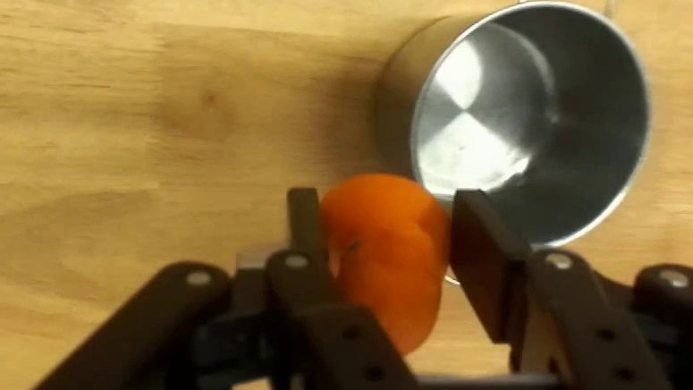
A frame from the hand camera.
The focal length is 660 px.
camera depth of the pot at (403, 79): 27.5 cm.
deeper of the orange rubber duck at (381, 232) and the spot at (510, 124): The spot at (510, 124).
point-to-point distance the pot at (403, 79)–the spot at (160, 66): 10.8 cm.
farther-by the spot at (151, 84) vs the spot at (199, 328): 17.8 cm.
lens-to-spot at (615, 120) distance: 28.6 cm.
